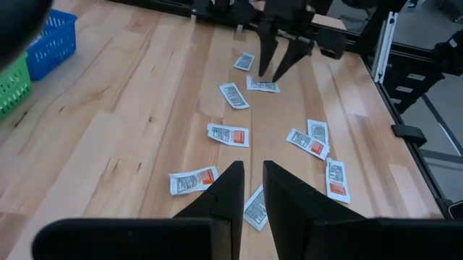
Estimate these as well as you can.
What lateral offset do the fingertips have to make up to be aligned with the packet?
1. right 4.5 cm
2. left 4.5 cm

1.

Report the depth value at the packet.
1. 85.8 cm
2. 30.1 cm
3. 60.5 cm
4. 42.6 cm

4.

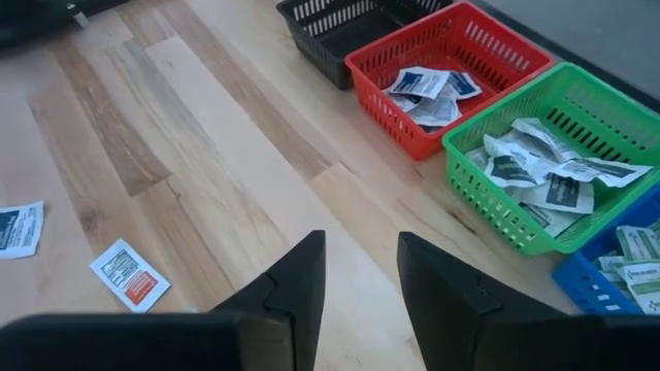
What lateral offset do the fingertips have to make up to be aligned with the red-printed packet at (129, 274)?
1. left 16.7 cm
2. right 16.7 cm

1.

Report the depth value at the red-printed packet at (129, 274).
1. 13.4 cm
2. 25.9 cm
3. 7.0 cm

2.

